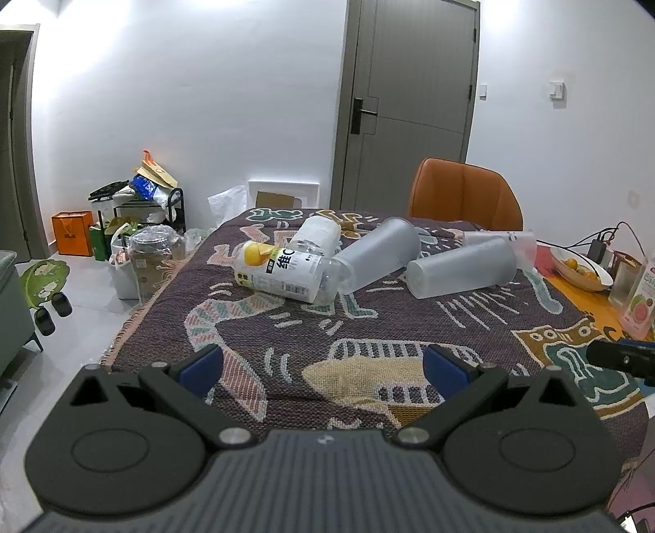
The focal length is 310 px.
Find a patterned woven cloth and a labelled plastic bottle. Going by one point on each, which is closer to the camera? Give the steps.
Patterned woven cloth: pixel (344, 363), depth ≈ 30.5 cm
Labelled plastic bottle: pixel (287, 272), depth ≈ 36.7 cm
Compare the depths: 30.5 < 36.7
Closer: patterned woven cloth
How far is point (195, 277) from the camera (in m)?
0.417
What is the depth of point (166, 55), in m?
1.390
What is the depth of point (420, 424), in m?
0.064
